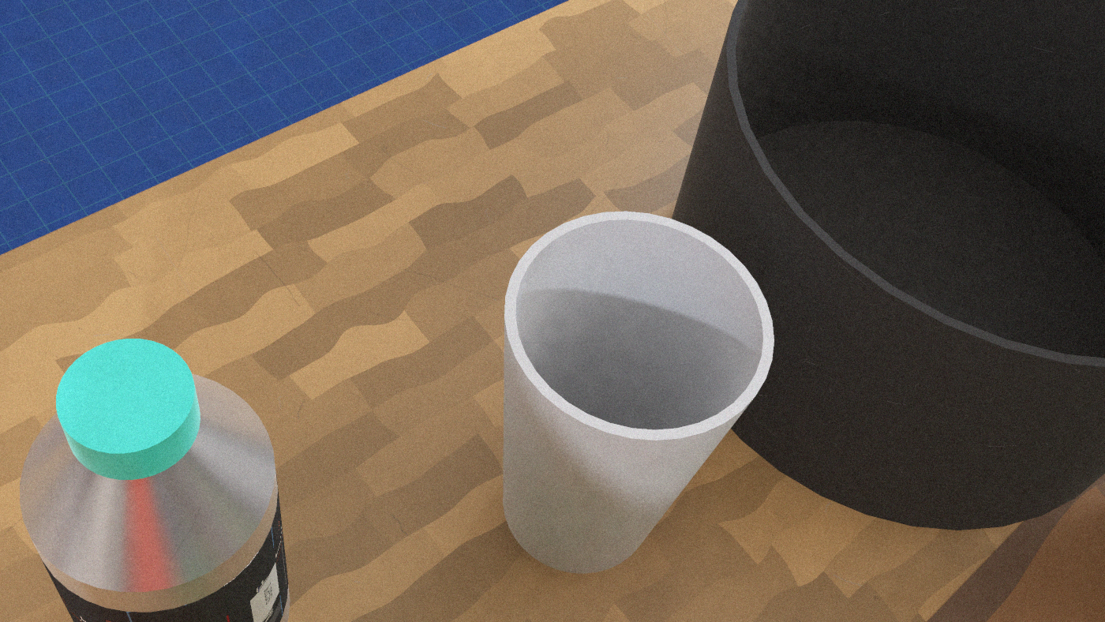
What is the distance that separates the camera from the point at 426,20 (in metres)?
1.80

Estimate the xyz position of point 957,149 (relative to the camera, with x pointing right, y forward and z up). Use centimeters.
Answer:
(17.6, 54.3, 7.0)

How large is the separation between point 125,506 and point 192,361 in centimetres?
15.6

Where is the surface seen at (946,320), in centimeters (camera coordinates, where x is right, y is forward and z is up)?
(11.0, 34.8, -0.3)

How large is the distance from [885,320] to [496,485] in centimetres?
14.6

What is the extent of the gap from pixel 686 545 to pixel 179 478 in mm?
193

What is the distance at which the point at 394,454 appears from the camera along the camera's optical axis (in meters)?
0.43

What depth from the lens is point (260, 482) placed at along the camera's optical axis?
1.028 ft

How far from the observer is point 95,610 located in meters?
0.31

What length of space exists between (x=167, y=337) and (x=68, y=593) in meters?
0.14

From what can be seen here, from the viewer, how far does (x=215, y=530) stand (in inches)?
11.88

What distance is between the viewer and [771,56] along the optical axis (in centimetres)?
48.4

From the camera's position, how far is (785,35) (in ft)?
1.57

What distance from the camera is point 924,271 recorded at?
1.647 feet

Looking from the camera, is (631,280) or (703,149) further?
(703,149)

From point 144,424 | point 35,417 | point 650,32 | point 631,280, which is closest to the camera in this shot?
point 144,424

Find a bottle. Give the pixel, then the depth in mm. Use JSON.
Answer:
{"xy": [155, 494], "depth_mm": 290}

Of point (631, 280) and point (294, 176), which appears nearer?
point (631, 280)
